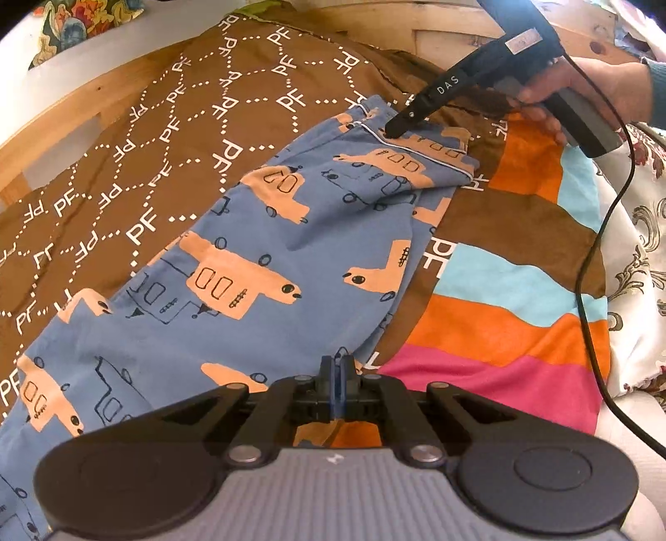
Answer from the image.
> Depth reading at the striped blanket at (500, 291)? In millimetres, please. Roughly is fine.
Roughly 178 mm
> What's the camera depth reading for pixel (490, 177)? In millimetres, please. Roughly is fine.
Roughly 235 mm
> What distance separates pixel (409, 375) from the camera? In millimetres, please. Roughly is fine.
Roughly 161 mm
